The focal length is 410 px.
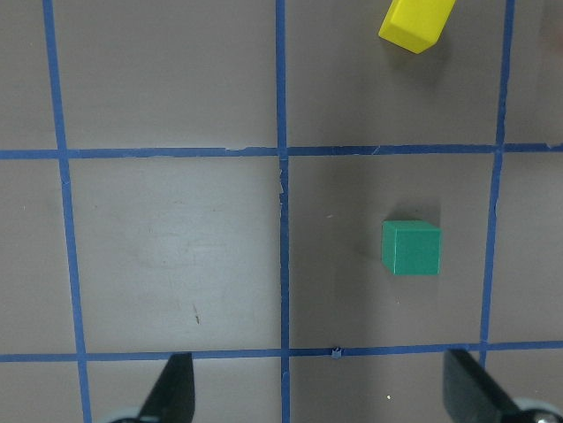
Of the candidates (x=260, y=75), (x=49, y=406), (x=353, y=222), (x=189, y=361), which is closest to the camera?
(x=189, y=361)

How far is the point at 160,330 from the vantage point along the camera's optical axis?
484mm

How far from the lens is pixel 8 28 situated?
42.3 cm

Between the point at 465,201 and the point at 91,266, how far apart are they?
43.3 cm

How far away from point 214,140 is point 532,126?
0.353 meters

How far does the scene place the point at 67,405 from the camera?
1.634 feet

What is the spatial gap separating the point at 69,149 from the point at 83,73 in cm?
8.2

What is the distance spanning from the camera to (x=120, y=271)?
0.470 metres

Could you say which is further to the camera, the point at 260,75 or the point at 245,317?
the point at 245,317

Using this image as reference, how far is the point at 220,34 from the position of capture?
42.8cm

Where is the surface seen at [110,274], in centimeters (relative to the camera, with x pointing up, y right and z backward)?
(-7.3, -19.6, -47.1)

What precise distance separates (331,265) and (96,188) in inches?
10.92

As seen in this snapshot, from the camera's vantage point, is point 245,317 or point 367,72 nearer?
point 367,72

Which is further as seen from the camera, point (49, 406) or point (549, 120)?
point (49, 406)

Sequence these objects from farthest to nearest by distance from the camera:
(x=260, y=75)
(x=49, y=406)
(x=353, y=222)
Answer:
(x=49, y=406)
(x=353, y=222)
(x=260, y=75)

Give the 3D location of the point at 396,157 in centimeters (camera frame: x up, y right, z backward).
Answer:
(6.0, 12.8, -45.4)

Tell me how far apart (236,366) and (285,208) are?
20.2cm

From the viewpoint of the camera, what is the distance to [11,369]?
0.488 m

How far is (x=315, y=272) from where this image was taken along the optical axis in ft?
1.558

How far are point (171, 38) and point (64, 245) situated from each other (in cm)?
25.7

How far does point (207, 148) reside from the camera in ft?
1.471

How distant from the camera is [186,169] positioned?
452 mm

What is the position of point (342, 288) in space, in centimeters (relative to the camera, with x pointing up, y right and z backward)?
(-9.1, 7.2, -47.9)
